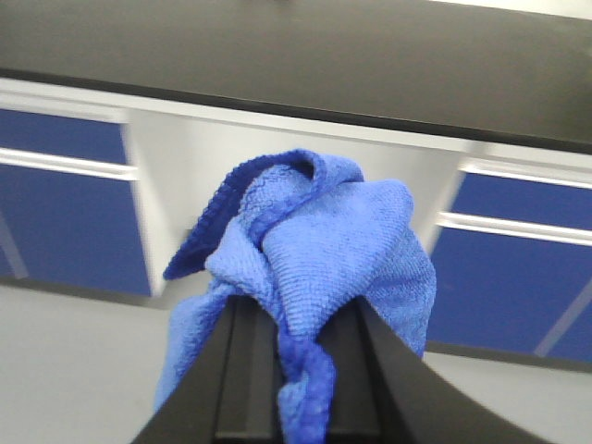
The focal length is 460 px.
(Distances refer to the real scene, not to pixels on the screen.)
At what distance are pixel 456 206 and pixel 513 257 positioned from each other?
20.6 centimetres

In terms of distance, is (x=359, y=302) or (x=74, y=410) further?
(x=74, y=410)

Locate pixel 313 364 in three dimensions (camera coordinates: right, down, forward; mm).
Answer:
(3, 30, 86)

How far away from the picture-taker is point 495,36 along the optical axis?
44.82 inches

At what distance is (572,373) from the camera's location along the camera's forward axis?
1.37m

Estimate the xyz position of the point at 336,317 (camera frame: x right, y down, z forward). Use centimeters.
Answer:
(0.9, 2.5, 10.4)

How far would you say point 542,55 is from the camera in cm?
107.4

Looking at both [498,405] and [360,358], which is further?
[498,405]

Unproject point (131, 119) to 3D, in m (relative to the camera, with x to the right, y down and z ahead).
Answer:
(-0.340, -0.182, 0.955)

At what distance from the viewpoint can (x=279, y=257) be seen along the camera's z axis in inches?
4.24

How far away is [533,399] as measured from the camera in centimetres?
129.0

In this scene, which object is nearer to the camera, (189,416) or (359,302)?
(189,416)

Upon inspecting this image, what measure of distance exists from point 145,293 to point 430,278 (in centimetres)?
126.4

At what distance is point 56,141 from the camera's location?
988 millimetres

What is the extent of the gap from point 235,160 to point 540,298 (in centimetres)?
90.1

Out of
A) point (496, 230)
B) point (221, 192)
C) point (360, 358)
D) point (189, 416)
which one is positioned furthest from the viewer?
point (496, 230)

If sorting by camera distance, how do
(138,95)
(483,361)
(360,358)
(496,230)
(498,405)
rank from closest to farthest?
(360,358) < (138,95) < (496,230) < (498,405) < (483,361)

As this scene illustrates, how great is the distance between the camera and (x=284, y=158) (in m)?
0.14

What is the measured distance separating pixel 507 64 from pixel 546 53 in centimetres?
14.9

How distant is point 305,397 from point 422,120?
0.79m

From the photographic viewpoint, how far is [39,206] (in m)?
1.12

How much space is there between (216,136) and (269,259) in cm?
127.4

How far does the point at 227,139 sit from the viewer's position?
134.2cm
